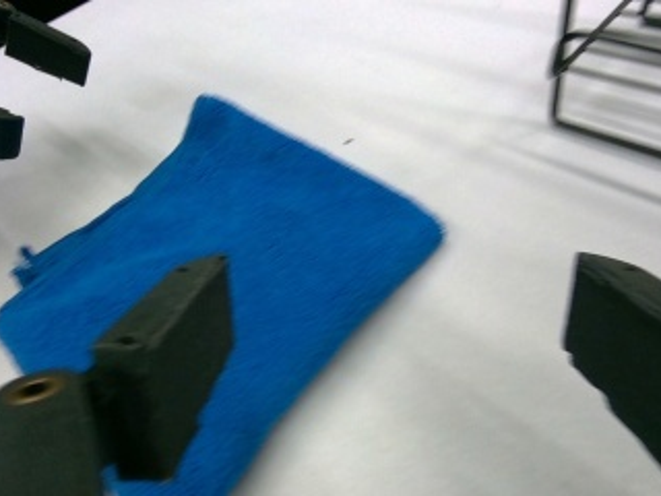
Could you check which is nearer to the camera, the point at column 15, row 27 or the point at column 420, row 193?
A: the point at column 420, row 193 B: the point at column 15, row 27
A
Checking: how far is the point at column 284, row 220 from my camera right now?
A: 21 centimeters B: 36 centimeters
A
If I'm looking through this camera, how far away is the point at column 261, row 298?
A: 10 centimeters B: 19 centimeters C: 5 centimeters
B
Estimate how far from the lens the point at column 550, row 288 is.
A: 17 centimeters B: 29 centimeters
A
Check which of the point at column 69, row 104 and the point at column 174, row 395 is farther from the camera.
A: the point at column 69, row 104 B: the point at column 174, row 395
A
